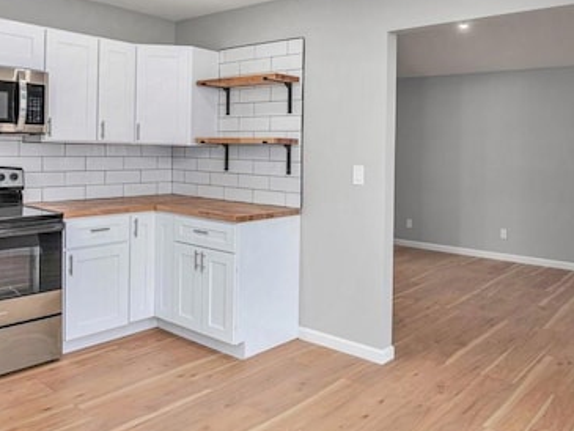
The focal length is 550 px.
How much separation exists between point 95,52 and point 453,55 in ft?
13.2

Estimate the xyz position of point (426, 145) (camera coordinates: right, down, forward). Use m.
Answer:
(1.97, -1.00, 7.62)

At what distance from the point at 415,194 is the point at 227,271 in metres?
4.78

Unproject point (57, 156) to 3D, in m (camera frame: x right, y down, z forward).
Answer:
(-1.71, -0.45, 4.12)

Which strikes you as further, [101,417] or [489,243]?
[489,243]

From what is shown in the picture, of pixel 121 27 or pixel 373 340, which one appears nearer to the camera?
pixel 373 340

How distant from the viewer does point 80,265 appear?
3.68 m

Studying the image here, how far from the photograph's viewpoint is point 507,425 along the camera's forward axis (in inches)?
114

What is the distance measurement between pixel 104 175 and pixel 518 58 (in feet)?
15.3

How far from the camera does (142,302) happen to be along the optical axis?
4.07m

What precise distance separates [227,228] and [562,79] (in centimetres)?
493

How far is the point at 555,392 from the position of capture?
10.8ft

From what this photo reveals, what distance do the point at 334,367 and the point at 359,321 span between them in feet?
1.14

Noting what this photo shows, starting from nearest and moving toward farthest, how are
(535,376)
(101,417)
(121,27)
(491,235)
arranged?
1. (101,417)
2. (535,376)
3. (121,27)
4. (491,235)

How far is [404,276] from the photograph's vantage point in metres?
6.19

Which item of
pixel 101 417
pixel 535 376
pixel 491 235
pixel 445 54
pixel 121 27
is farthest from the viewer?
pixel 491 235

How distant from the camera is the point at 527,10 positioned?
2860 mm

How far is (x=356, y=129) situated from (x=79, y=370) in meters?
2.30

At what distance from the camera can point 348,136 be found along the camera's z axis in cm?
371

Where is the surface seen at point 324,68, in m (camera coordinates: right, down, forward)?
(0.27, -1.04, 3.79)

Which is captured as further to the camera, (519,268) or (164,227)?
(519,268)

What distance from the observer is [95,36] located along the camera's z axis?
4.09 meters

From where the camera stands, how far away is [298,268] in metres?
4.06
